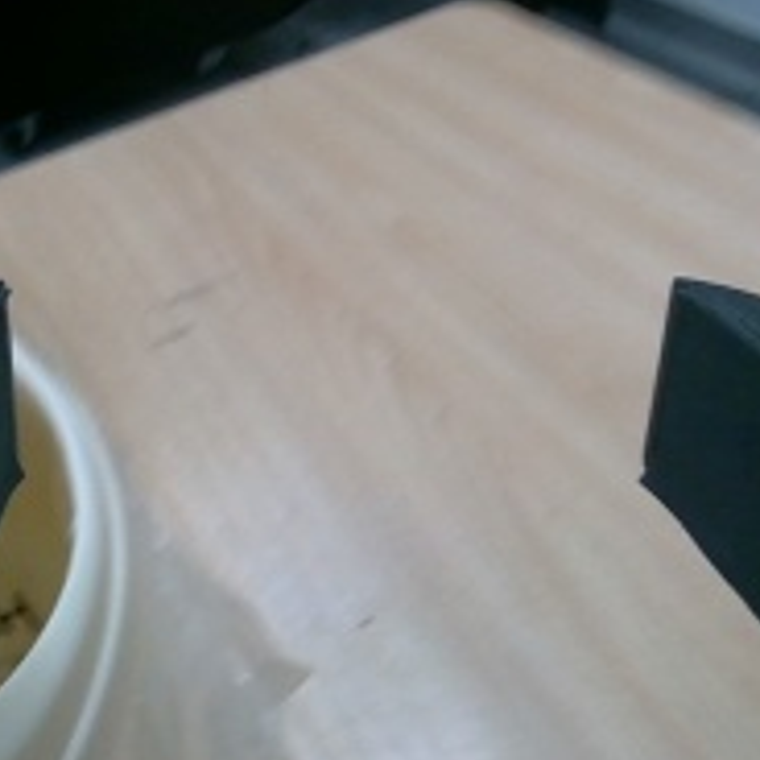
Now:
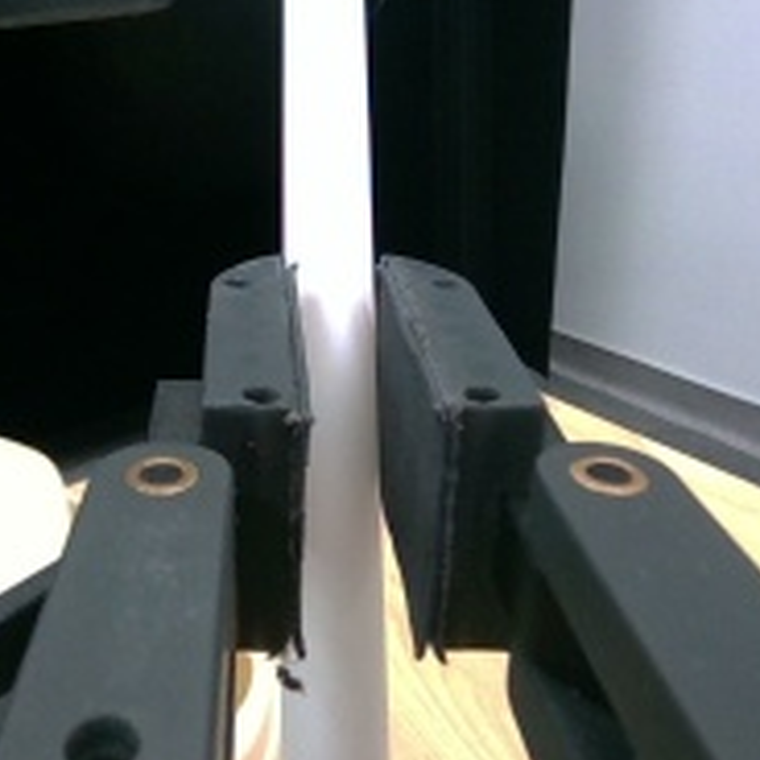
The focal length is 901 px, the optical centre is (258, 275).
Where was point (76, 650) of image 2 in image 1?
on the gripper
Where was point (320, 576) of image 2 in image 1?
moved
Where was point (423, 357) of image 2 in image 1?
on the gripper
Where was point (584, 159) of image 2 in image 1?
out of view
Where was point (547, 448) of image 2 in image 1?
on the gripper
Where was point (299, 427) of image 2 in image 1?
on the gripper
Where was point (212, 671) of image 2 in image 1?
on the gripper
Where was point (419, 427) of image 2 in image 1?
on the gripper
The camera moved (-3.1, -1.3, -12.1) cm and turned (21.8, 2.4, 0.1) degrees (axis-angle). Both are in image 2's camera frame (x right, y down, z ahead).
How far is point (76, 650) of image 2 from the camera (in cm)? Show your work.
In image 1: it moves with the camera, so can't triangulate
Depth by eye ≈ 5.2 cm
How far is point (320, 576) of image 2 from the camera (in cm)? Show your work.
In image 1: it moved, so can't triangulate
Depth by eye ≈ 8.4 cm
